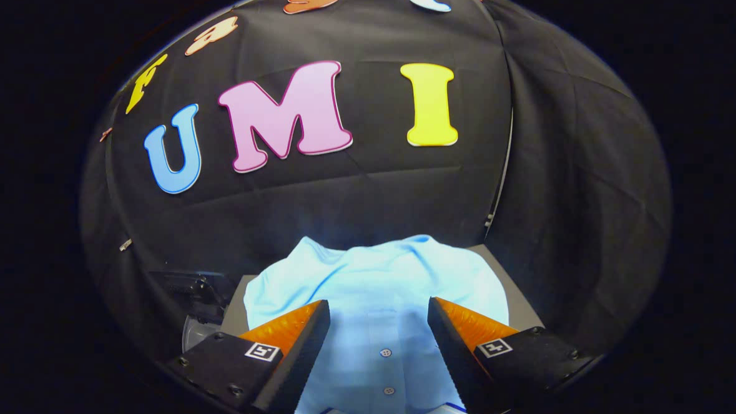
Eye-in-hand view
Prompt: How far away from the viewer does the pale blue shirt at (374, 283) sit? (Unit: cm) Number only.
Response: 19.1

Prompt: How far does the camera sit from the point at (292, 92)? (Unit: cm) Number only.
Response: 43.9

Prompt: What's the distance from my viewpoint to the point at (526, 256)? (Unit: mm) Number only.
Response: 580

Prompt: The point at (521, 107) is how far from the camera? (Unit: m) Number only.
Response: 0.452

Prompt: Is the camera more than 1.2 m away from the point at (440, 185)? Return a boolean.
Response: false

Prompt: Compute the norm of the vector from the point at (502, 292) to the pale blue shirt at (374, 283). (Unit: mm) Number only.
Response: 139

